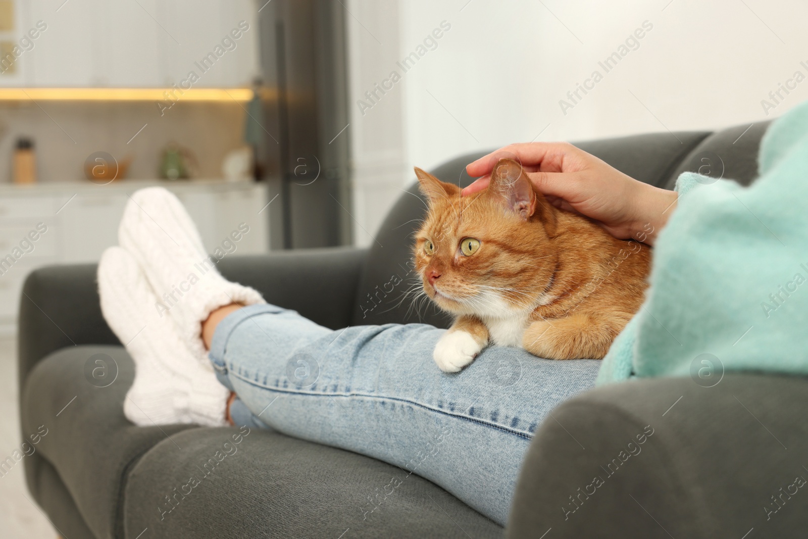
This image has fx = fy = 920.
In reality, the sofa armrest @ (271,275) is 195 mm wide.
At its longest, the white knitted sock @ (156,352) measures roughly 253 mm.
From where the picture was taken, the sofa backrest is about 1186 mm away.
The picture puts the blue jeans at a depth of 889 mm.
